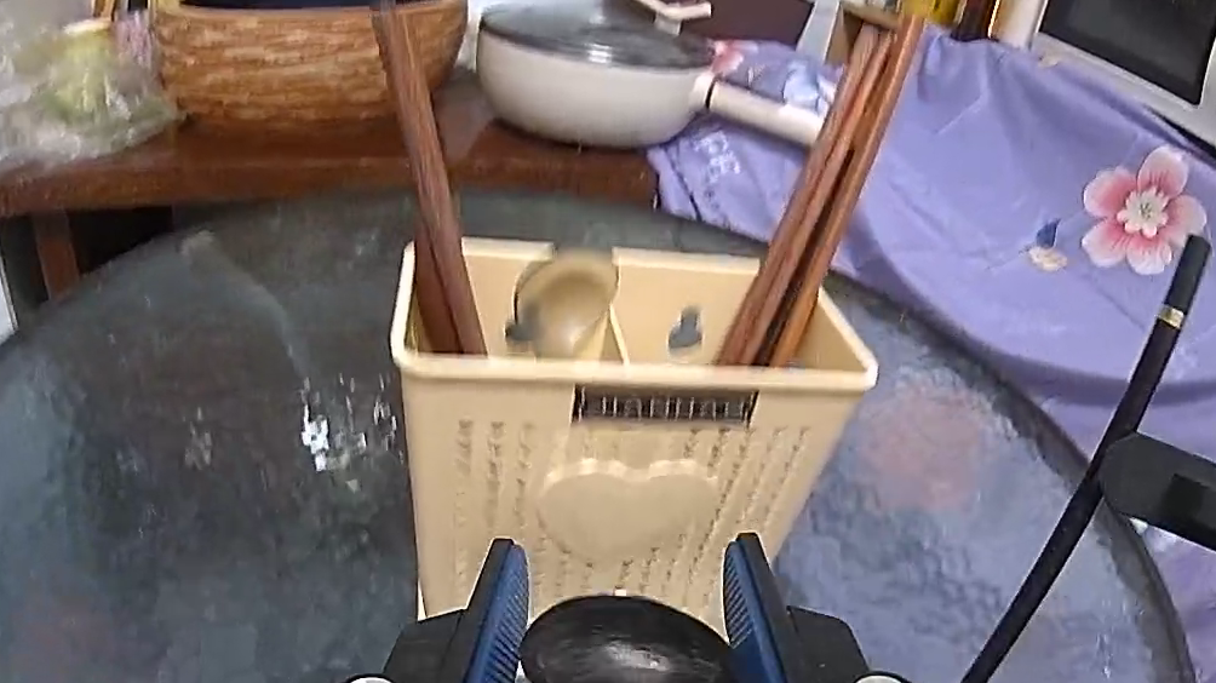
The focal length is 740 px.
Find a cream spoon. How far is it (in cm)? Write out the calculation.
Pixel: (566, 302)
Endpoints: (516, 289), (608, 315)
Apparent size = sqrt((608 - 516)^2 + (315 - 289)^2) = 96 px
True size: about 3.4 cm
Depth = focal length * true size / apparent size = 740 * 3.4 / 96 = 26.2 cm
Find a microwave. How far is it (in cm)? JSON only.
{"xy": [1189, 35], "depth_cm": 68.6}
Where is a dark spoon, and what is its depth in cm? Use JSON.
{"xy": [629, 659], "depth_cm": 12.0}
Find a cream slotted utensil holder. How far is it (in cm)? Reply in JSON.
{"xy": [632, 447], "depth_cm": 21.6}
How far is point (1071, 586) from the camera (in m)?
0.374
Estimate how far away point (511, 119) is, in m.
0.813
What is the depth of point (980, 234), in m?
0.793
